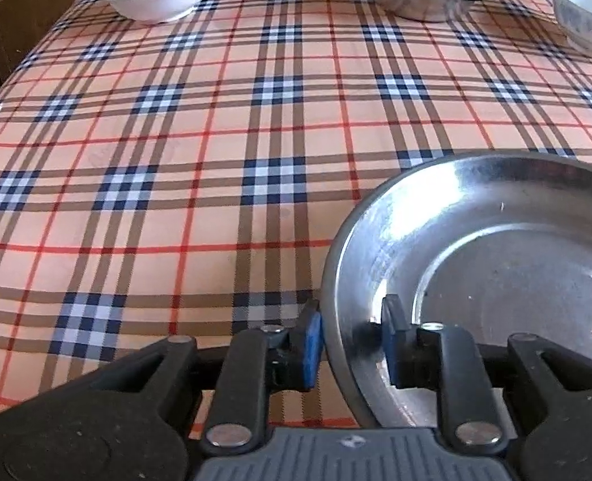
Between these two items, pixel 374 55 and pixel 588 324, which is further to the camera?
pixel 374 55

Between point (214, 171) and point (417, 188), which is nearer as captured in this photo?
point (417, 188)

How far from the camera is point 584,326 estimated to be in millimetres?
160

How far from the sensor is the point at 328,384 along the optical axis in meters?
0.181

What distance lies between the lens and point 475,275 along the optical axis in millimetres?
186

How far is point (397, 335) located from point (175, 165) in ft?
0.691

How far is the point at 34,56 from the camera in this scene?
15.19 inches

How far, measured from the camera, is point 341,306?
0.489 ft

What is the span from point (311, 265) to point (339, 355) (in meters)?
0.092

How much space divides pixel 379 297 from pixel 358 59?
0.823 feet

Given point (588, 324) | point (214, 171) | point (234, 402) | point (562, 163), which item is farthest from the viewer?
point (214, 171)

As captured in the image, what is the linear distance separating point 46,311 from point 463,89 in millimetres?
342

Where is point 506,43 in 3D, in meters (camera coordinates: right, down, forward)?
(0.219, -0.209, 0.373)

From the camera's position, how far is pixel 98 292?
8.57 inches

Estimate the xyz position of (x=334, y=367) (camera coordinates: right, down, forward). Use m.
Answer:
(0.012, 0.041, 0.132)

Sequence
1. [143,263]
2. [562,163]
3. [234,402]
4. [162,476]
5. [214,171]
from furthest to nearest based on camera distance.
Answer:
[214,171], [143,263], [562,163], [234,402], [162,476]

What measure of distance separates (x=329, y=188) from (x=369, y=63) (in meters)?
0.156

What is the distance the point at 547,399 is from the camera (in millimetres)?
63

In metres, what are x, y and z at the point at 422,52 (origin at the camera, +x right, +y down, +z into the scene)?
(0.113, -0.174, 0.352)

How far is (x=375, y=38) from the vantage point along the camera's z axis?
1.213 ft

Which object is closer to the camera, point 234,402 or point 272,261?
point 234,402

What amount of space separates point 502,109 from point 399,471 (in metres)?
0.315

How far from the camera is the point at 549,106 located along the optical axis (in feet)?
0.981
